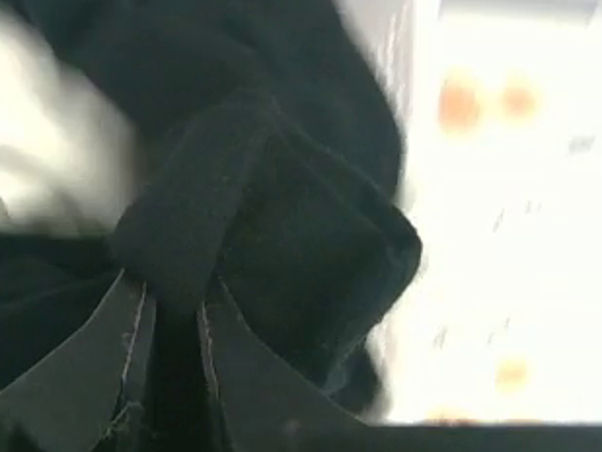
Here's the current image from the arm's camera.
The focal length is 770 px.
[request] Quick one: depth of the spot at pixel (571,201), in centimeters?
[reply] 48.0 cm
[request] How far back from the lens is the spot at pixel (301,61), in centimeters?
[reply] 28.7 cm
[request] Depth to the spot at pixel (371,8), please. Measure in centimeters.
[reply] 40.0 cm
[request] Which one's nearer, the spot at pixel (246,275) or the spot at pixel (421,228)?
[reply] the spot at pixel (246,275)
